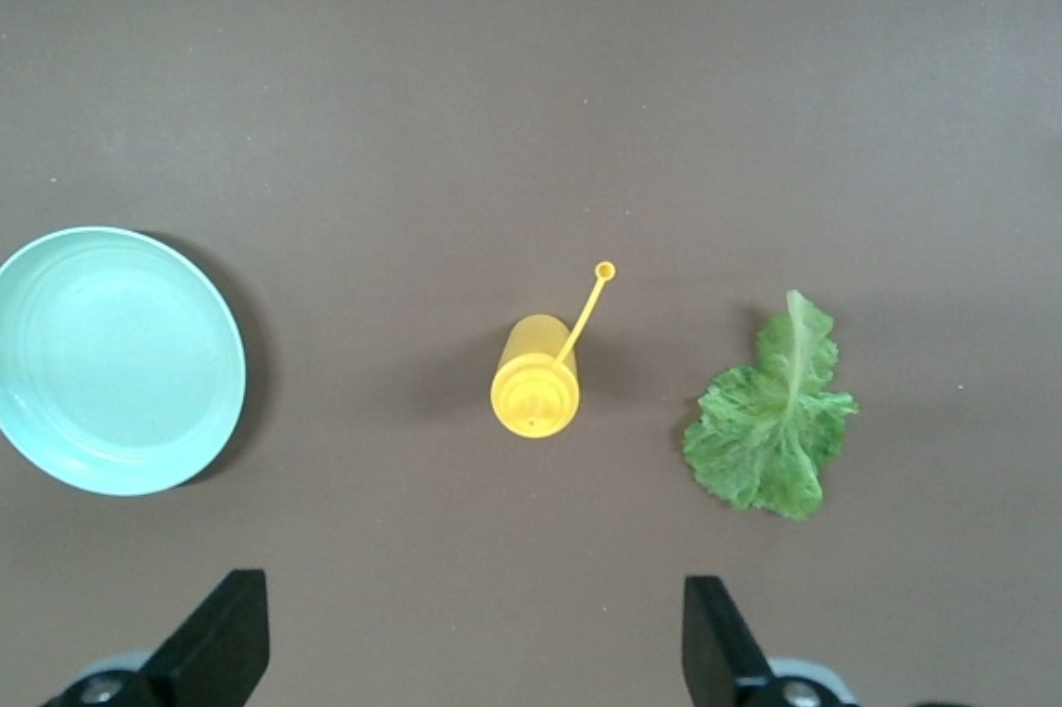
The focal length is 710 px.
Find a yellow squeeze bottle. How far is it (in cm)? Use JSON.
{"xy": [533, 389], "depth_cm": 36.9}
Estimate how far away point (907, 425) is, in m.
0.52
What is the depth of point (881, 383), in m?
0.52
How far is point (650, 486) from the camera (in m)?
0.54
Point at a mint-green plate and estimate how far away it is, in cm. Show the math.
Pixel: (110, 365)
Endpoints: (9, 260), (209, 460)
Apparent size = sqrt((209 - 9)^2 + (460 - 260)^2) = 283 px
Physical size: about 19.9 cm
Depth = focal length * physical size / apparent size = 710 * 19.9 / 283 = 49.9 cm
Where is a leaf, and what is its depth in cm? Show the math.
Pixel: (762, 440)
Endpoints: (736, 507), (819, 312)
Apparent size = sqrt((819 - 736)^2 + (507 - 312)^2) = 212 px
Physical size: about 15.7 cm
Depth = focal length * physical size / apparent size = 710 * 15.7 / 212 = 52.6 cm
